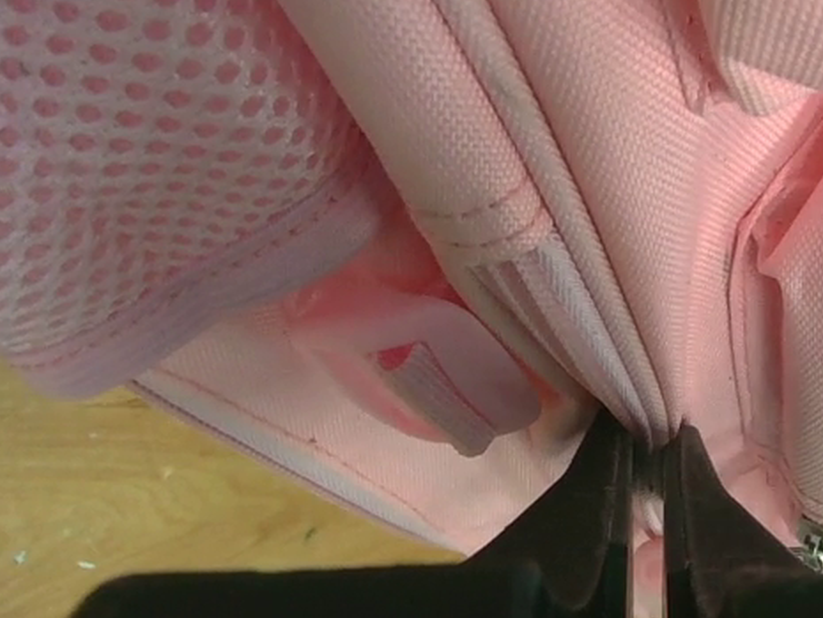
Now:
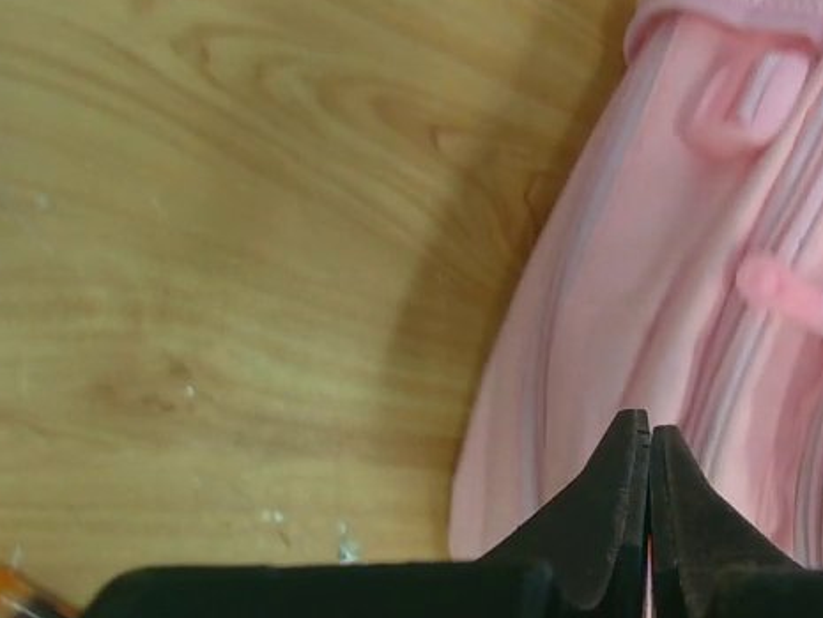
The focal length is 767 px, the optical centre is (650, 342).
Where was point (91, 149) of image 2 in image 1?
out of view
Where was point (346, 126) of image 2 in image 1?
out of view
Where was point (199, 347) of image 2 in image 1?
out of view
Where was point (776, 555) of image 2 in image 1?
on the gripper
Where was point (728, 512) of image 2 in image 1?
on the gripper
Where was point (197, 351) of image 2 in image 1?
out of view
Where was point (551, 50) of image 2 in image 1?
out of view
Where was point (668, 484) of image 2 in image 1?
on the gripper
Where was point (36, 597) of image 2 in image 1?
out of view
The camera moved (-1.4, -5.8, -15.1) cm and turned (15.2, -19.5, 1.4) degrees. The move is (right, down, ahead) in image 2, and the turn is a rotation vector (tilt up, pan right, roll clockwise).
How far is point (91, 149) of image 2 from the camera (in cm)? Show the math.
Same point in image 1: out of view, so can't triangulate
Depth by eye ≈ 20.5 cm
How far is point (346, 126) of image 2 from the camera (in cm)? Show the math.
Same point in image 1: out of view, so can't triangulate
Depth by eye ≈ 24.3 cm
